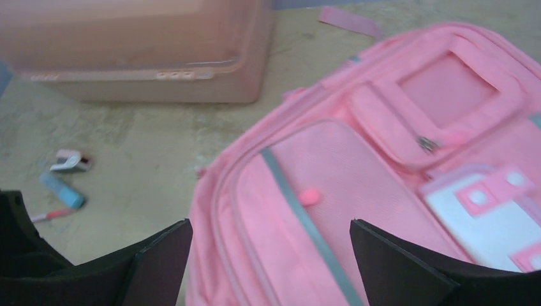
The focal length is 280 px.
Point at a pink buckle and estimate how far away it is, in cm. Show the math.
Position in the image: (506, 184)
Endpoints: (488, 176), (502, 203)
Apparent size = √((502 − 488)² + (203 − 176)²) = 30 px
Physical size ≈ 2.4 cm
Distance from the camera = focal length × physical size ÷ apparent size = 280 × 2.4 ÷ 30 = 22.4 cm
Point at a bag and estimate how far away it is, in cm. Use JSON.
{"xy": [399, 146], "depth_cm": 26.7}
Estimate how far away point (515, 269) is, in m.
0.206
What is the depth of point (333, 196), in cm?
25.3
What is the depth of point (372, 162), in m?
0.257
